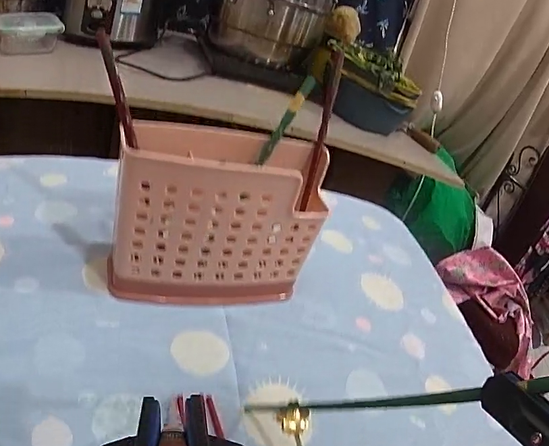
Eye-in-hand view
Q: Is a blue dotted tablecloth visible?
A: Yes.
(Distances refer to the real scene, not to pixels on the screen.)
Q: Between the point at x=161, y=172 and the point at x=178, y=149, what's the distance?
A: 63 millimeters.
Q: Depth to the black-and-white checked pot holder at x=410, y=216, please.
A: I can't see the black-and-white checked pot holder here.
Q: Find the pink holder and give the pixel.
A: x=212, y=234
